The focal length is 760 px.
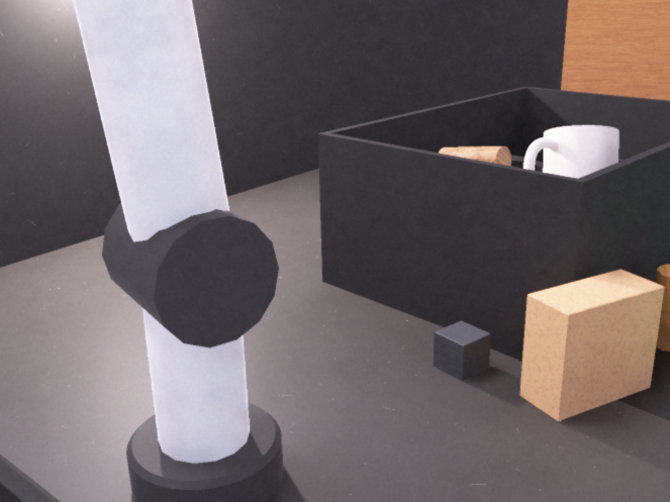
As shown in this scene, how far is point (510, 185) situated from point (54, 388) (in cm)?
43.0

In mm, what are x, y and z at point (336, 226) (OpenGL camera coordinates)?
(1, 26, -818)

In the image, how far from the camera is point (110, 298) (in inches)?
32.53

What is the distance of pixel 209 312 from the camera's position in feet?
1.448

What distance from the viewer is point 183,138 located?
1.364 feet

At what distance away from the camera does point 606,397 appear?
0.610m

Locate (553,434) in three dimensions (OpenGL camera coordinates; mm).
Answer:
(164, -138, -574)

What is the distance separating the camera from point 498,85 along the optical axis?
1776 millimetres

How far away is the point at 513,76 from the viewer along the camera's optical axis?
1.823 m

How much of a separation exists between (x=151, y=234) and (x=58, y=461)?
224mm

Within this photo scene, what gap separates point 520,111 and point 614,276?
483mm

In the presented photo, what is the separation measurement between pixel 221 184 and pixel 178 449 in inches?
6.98

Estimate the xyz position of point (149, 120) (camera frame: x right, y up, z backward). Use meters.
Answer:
(-0.100, 0.070, -0.405)

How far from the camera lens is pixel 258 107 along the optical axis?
119.9 cm

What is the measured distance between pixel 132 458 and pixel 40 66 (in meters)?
0.590

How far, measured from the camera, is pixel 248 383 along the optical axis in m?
0.652

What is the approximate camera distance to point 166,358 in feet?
1.529
